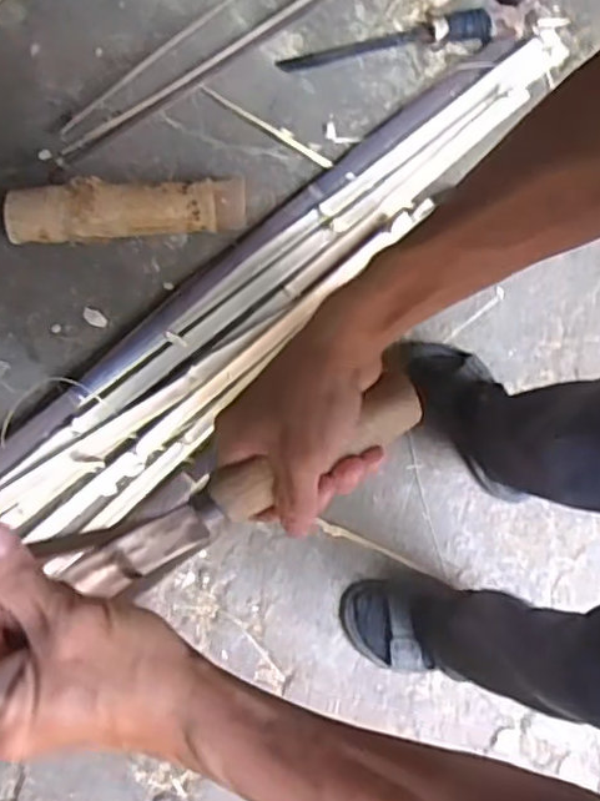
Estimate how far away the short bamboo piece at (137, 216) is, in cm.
109.5
